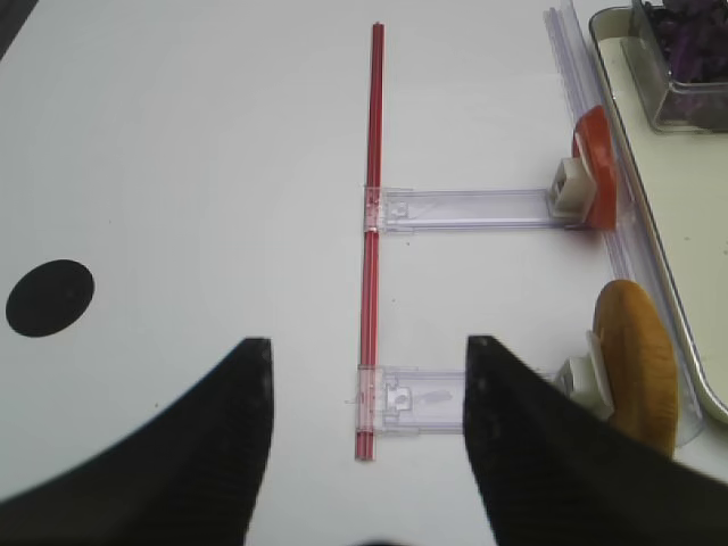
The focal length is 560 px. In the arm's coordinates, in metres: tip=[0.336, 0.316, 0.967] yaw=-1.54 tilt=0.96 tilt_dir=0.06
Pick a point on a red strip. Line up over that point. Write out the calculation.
Red strip: pixel (370, 289)
Going straight down, the gripper lands at: (383, 520)
Error right in the image ≈ -0.004 m
Error up in the image ≈ 0.140 m
Image right, in the arm's axes = (cos(yaw), sin(yaw)) = (cos(-1.54), sin(-1.54)) = (0.031, -1.000)
Image up, in the arm's axes = (-sin(yaw), cos(yaw)) = (1.000, 0.031)
Move = error right * image right + error up * image up = -0.004 * (0.031, -1.000) + 0.140 * (1.000, 0.031) = (0.140, 0.008) m
Target = tip + move = (0.336, 0.316) + (0.140, 0.008) = (0.476, 0.324) m
Distance to move = sqrt(0.140^2 + 0.008^2) = 0.140 m
Lined up before the move (within 0.02 m)? 0.140 >= 0.02, so no
